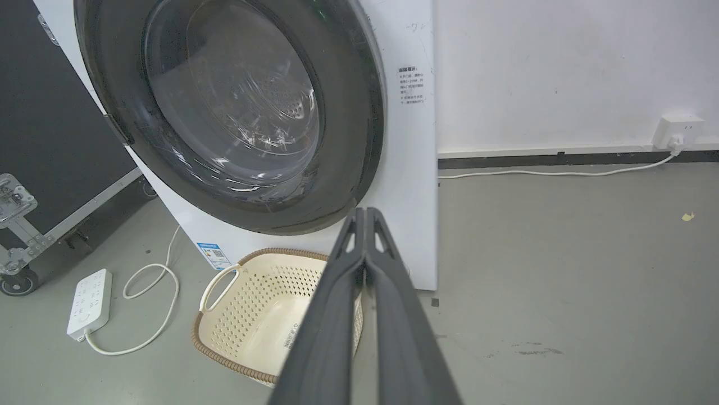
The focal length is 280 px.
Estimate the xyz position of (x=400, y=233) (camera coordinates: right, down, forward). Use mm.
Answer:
(81, 64, 514)

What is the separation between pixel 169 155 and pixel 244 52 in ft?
0.789

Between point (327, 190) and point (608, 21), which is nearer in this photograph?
point (327, 190)

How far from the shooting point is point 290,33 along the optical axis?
325 millimetres

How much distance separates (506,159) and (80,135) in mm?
1499

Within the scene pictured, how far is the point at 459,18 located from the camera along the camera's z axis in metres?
0.732

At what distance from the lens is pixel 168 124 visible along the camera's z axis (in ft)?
1.593

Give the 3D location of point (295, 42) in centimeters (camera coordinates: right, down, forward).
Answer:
(-7.4, -18.9, 32.9)

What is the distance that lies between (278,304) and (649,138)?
1173mm

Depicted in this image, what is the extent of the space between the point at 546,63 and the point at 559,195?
0.378 meters

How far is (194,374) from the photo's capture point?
0.578 meters

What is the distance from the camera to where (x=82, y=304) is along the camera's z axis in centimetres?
77.1

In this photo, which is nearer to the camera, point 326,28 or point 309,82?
point 326,28

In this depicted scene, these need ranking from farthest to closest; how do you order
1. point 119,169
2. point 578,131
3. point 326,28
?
point 119,169 → point 578,131 → point 326,28

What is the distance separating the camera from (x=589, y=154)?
0.846 metres

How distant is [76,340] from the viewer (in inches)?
27.65

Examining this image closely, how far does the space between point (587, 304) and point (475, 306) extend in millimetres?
221

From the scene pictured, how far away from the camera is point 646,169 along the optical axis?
804mm

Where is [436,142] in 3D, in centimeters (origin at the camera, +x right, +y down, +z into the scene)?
(11.2, -8.0, 38.8)

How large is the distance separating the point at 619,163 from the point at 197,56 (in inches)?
45.98

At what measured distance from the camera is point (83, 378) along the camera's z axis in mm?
616

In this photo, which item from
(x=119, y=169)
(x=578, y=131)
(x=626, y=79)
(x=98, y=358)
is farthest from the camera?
(x=119, y=169)

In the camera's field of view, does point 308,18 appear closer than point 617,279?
Yes
